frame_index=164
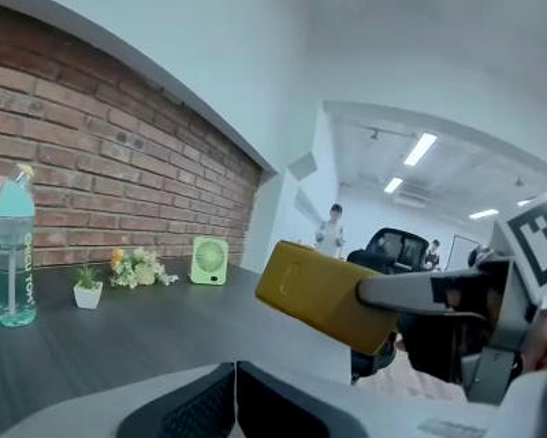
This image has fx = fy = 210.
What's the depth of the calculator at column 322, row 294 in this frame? 20.3 centimeters.
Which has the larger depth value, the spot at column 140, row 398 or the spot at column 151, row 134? The spot at column 151, row 134.
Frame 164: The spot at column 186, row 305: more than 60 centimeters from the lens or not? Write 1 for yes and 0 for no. 0
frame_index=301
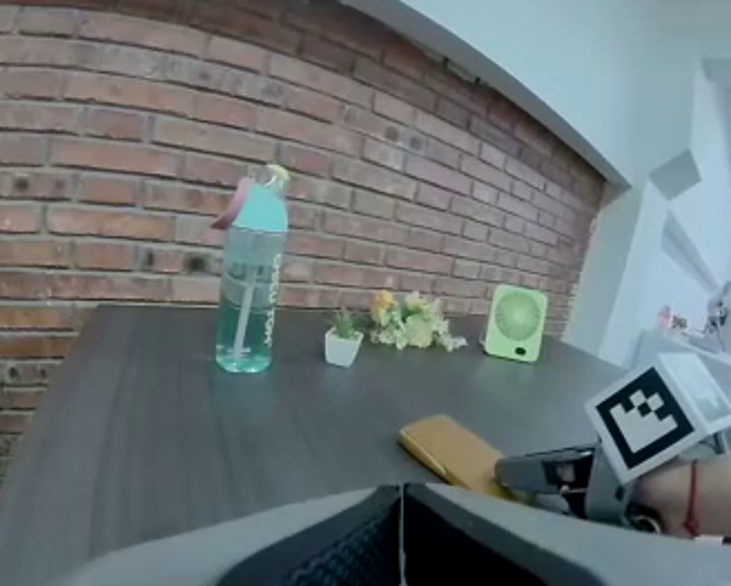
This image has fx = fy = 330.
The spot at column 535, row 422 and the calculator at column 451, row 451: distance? 19.7 centimeters.
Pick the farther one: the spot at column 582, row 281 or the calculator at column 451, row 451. The spot at column 582, row 281.
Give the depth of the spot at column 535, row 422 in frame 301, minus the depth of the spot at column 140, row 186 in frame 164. -25.5 centimeters.
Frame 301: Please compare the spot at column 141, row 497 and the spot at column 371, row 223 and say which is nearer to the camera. The spot at column 141, row 497.
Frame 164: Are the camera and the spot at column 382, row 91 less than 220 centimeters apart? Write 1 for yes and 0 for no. 1
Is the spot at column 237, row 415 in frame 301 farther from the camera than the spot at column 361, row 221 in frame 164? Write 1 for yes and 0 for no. 0
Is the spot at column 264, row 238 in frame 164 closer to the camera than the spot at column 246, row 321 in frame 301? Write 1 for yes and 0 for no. 0
